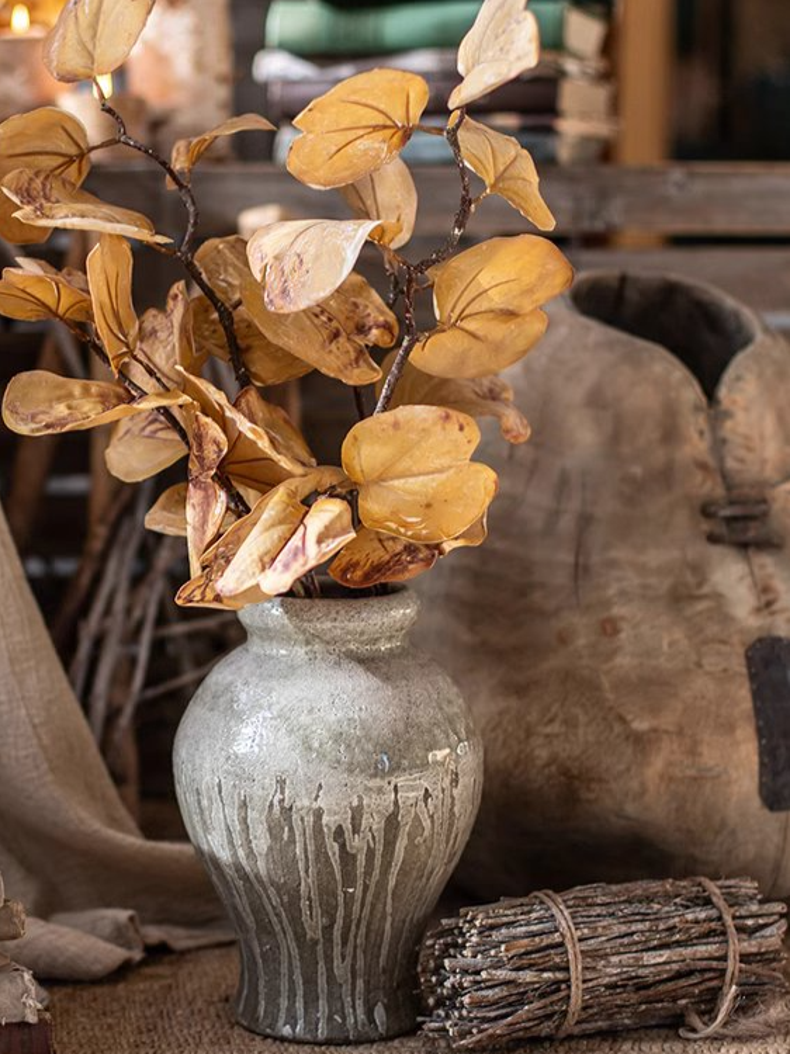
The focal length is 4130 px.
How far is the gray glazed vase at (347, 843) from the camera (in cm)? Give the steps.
Endpoints: (330, 585), (327, 1045)
Physical size ~ 27.9 cm
Size in pixels = sqrt((330 - 327)**2 + (1045 - 585)**2) = 460 px
Distance from the camera = focal length * physical size / size in pixels = 4130 * 27.9 / 460 = 250.5 cm
